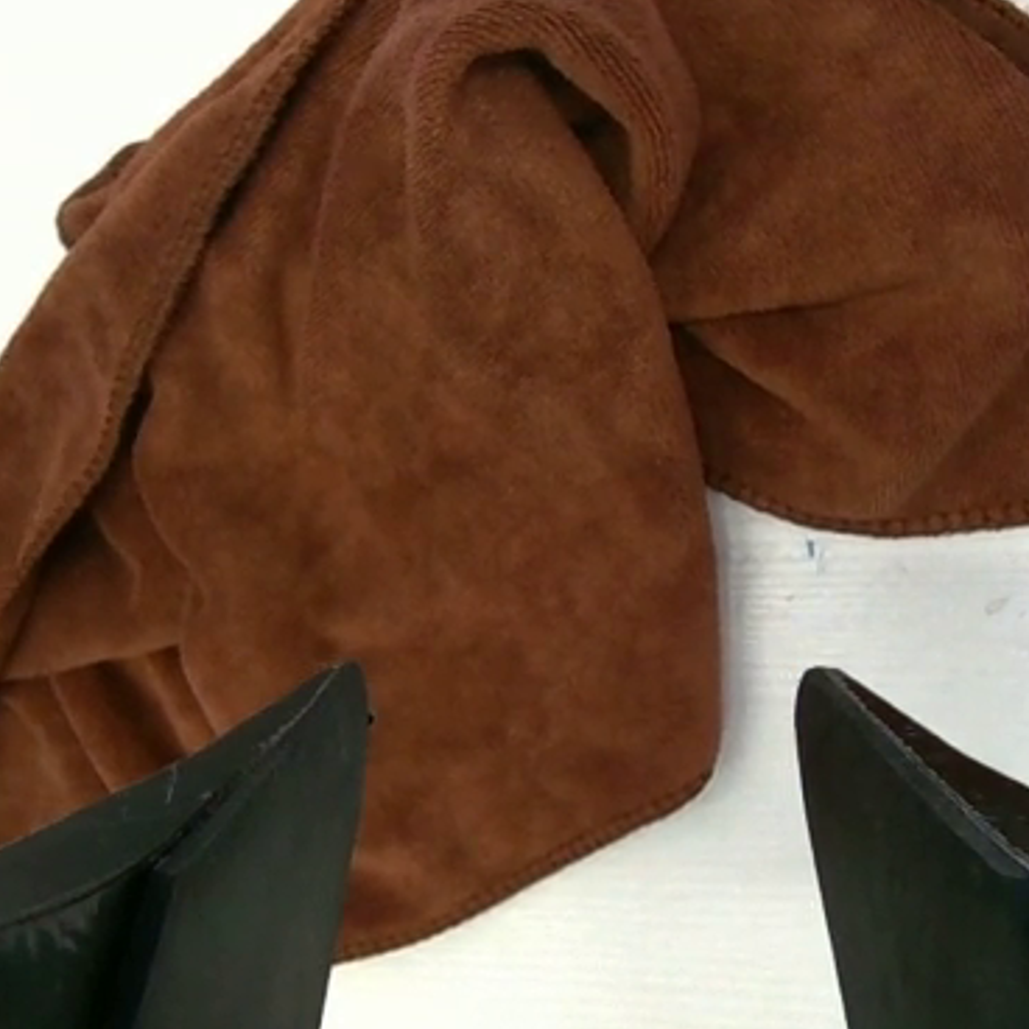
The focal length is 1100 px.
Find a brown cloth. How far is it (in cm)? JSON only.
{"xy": [627, 194], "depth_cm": 22.2}
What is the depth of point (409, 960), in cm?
32.6
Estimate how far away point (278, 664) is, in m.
0.283
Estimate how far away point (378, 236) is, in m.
0.232
